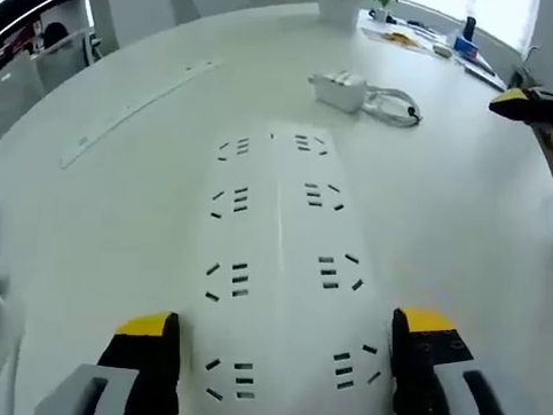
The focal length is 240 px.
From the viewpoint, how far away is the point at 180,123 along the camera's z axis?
23.4 centimetres

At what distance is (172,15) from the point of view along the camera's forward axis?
1.80m

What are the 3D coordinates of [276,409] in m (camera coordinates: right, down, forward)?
(0.000, 0.077, 0.069)

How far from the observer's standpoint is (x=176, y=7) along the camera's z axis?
177.1cm

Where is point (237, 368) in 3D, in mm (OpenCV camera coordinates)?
(-16, 65, 82)

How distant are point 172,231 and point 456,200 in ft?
0.75

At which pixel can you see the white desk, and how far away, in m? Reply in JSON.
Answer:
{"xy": [86, 213], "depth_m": 0.164}

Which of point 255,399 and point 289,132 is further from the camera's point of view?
point 289,132

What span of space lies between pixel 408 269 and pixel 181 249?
5.76 inches

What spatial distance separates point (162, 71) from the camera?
0.34 meters

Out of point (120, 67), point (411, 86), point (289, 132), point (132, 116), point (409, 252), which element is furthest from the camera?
point (120, 67)

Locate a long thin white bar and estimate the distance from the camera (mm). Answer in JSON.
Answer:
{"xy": [132, 109], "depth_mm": 266}

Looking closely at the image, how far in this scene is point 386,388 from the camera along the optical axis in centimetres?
7.7

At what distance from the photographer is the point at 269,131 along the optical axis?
0.544 feet

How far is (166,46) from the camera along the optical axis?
1.550 ft

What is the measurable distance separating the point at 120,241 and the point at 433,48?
858 mm

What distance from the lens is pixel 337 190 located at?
141 mm

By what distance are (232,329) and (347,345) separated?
0.160 ft

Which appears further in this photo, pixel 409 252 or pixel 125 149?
pixel 125 149

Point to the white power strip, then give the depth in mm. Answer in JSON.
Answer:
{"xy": [278, 248], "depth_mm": 112}

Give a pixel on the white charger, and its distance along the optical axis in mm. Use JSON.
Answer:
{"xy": [339, 89], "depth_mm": 223}
